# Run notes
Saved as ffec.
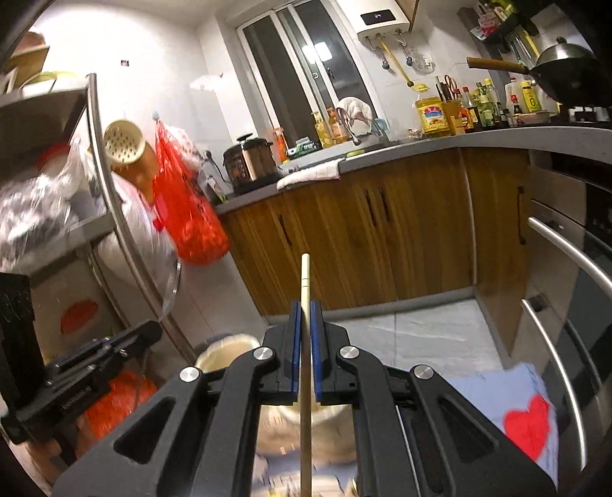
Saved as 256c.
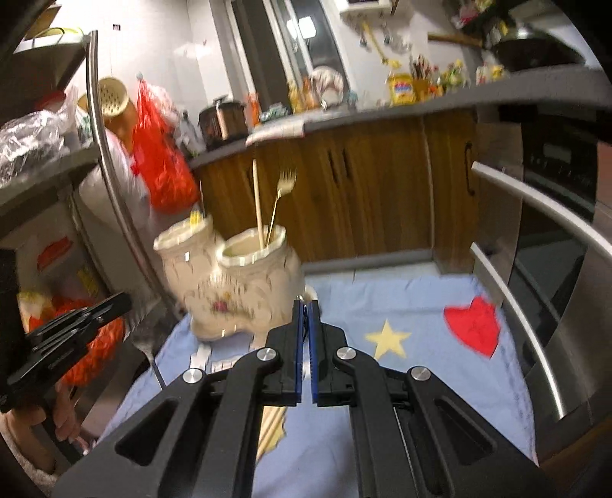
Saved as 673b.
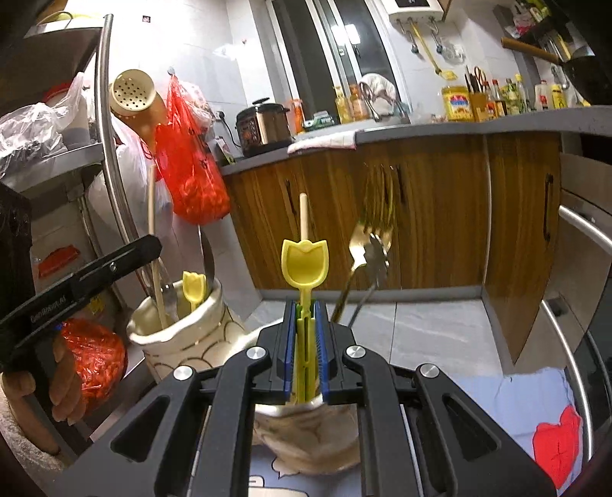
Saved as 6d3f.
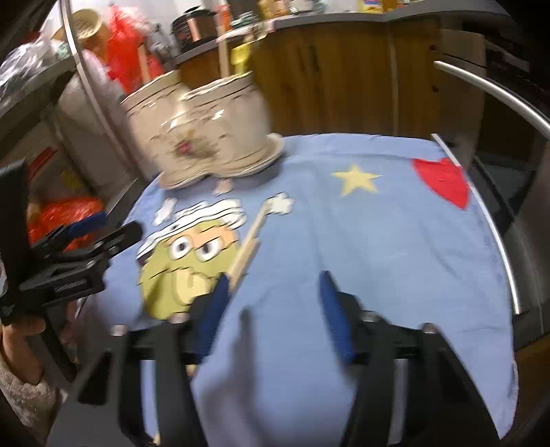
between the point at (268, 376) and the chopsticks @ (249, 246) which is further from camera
chopsticks @ (249, 246)
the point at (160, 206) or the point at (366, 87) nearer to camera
point at (160, 206)
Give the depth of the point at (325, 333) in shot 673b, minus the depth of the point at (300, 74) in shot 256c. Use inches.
-49.7
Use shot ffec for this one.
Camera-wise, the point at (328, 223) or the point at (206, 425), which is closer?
point at (206, 425)
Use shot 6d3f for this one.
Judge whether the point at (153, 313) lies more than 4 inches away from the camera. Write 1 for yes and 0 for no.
1
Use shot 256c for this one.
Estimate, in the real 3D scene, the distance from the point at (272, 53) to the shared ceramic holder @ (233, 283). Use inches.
72.8
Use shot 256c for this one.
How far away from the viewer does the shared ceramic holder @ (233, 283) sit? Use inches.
9.3
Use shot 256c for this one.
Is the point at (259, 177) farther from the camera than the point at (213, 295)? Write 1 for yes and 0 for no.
1
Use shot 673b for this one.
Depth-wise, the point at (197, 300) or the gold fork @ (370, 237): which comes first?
gold fork @ (370, 237)
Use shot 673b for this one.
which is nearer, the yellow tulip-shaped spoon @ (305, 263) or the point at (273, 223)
yellow tulip-shaped spoon @ (305, 263)
